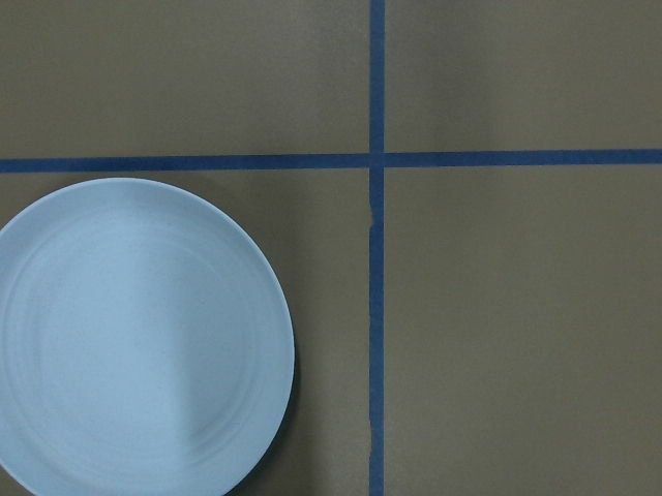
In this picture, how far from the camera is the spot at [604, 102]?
32.0cm
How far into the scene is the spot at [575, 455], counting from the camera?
32.6cm
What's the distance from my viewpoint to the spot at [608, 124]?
32.0cm
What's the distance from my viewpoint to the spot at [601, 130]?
32.0cm
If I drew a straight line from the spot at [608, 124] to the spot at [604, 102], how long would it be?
1.5cm
